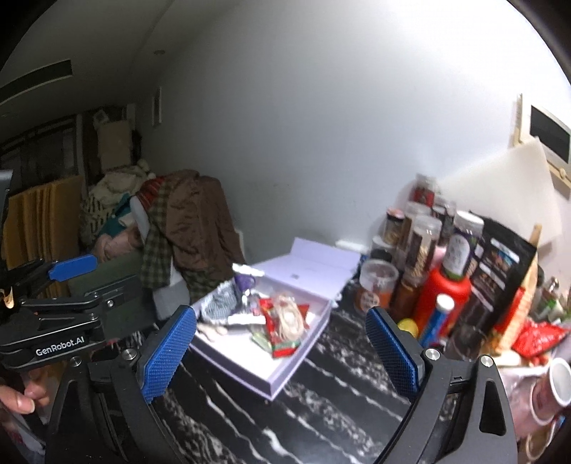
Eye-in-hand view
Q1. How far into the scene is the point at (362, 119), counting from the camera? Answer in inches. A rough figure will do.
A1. About 21 inches

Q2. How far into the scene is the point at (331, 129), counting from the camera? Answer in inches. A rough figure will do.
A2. About 24 inches

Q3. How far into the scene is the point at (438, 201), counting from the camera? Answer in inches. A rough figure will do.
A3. About 15 inches

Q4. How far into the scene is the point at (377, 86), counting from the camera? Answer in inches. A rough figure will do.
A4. About 18 inches

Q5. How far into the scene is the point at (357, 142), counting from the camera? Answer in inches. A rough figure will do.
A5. About 23 inches

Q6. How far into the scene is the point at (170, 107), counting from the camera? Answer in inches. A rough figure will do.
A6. About 54 inches

